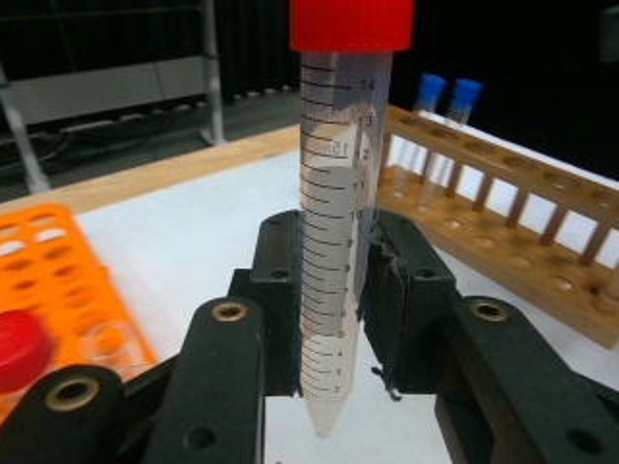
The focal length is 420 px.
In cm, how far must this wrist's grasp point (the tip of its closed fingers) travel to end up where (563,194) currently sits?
21.8

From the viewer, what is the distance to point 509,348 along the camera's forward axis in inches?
2.44

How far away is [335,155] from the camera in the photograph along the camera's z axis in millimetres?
69

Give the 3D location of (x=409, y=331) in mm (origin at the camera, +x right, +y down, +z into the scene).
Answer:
(18, 18, 77)

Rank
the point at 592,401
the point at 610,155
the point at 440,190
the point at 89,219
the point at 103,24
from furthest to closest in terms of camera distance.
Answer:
the point at 103,24 → the point at 610,155 → the point at 440,190 → the point at 89,219 → the point at 592,401

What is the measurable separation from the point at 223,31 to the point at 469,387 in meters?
2.335

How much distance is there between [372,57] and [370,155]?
0.052 ft

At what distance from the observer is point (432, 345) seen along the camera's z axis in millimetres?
78

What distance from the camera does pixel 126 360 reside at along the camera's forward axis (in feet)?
0.622

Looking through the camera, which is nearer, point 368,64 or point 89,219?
point 368,64

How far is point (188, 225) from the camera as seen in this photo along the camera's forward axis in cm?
36.0

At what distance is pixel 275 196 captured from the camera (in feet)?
1.330

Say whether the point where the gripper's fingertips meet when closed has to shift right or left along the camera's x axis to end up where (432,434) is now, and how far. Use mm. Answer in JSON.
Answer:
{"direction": "right", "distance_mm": 59}

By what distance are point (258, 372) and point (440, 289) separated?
1.40 inches

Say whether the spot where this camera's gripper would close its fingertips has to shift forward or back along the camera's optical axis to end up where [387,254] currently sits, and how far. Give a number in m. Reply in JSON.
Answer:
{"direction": "back", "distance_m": 0.029}

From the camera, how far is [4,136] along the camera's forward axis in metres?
1.770

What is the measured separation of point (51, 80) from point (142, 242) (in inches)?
55.14

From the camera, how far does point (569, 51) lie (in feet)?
2.999

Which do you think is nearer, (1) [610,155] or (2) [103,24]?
(1) [610,155]

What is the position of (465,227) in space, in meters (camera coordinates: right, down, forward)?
(0.129, -0.004, 0.354)

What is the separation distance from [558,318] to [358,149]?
0.939 feet

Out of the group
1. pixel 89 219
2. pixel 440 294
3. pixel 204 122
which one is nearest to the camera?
pixel 440 294

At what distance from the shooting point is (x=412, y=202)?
1.253 ft

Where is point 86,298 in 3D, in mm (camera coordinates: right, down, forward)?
(-121, 36, 223)

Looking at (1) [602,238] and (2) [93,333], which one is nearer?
(2) [93,333]

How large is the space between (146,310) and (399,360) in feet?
0.780

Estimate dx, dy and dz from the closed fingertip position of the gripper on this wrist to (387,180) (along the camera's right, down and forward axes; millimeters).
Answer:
(70, -57, 296)
